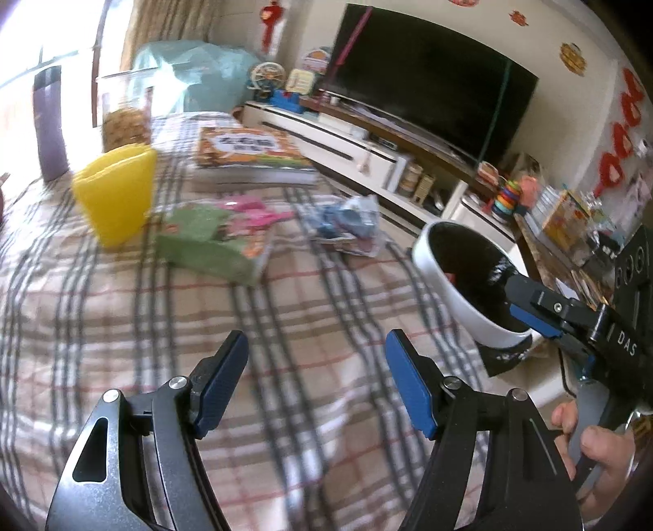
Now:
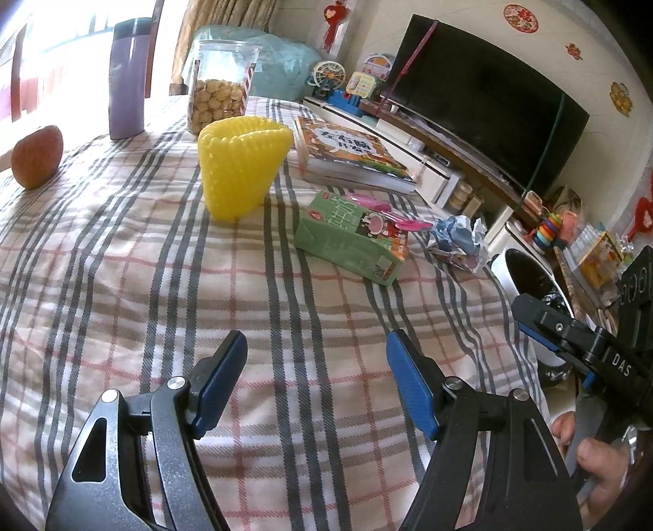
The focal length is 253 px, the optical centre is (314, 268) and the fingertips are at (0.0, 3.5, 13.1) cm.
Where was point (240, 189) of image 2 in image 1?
[115, 216]
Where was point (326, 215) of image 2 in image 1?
[183, 226]
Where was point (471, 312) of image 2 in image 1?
[372, 301]
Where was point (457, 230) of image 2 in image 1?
[344, 214]
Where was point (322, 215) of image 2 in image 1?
[178, 227]
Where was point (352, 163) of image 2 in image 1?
[242, 165]
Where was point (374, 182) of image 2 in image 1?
[268, 179]
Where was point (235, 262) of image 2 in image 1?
[113, 284]
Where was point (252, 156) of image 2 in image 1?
[117, 184]
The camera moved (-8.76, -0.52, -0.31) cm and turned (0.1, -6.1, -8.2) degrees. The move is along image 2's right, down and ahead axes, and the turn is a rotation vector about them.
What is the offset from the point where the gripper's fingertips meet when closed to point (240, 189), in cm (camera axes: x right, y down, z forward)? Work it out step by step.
Same point in image 1: (115, 216)
Lens distortion: too large to triangulate
Estimated depth ~ 17.7 cm
Right of the camera ~ -5.5 cm
Down from the camera ~ -6.0 cm
Offset = (right, down, depth) - fingertips = (-5.5, -6.0, 17.7) - (0.0, 3.5, 13.1) = (-5.5, -9.5, 4.6) cm
Between the fingers? no
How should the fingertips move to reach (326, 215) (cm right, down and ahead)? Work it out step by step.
Same point in image 1: (183, 226)
Lens distortion: too large to triangulate
Estimated depth ~ 19.2 cm
Right of the camera = (x - centre x) * depth / focal length = (326 - 314) * 19.2 / 253 = 0.9 cm
Down from the camera = (y - centre y) * depth / focal length = (215 - 268) * 19.2 / 253 = -4.0 cm
Offset = (right, down, depth) - fingertips = (0.9, -4.0, 19.2) - (0.0, 3.5, 13.1) = (0.9, -7.5, 6.1) cm
Between the fingers? no
